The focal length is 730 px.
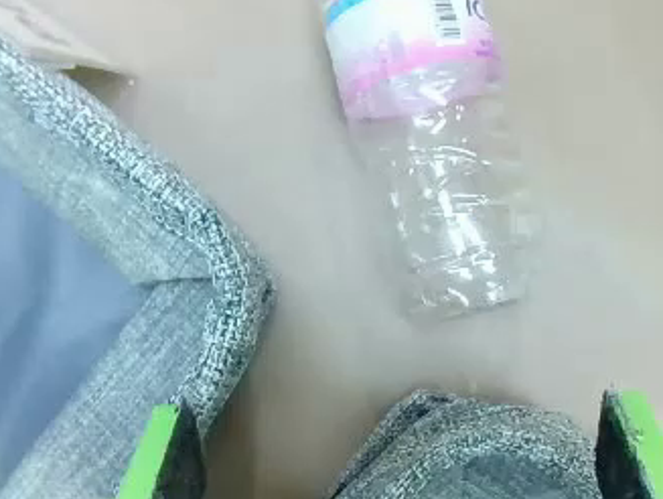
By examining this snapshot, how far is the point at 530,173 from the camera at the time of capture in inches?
10.70

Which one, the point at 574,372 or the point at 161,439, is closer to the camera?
the point at 161,439

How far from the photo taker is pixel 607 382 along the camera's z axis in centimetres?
26.6

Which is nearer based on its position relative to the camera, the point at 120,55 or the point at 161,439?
the point at 161,439

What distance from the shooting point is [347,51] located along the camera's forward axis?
0.228m

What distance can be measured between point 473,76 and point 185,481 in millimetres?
154

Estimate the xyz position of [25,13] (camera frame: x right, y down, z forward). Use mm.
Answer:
(-121, -91, 260)

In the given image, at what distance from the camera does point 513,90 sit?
0.274 metres

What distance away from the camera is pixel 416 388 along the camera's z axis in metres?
0.261

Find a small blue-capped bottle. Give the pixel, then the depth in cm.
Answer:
(422, 90), 21.9 cm

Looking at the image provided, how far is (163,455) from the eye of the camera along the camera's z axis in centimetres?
12.0

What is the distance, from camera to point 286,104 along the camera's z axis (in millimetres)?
266

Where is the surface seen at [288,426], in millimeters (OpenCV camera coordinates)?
(-16, 63, 256)

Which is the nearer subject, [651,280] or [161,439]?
[161,439]

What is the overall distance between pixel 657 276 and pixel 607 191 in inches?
1.59

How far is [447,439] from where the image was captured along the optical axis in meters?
0.178

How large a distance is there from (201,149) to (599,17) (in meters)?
0.170

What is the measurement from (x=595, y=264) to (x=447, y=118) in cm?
9.4
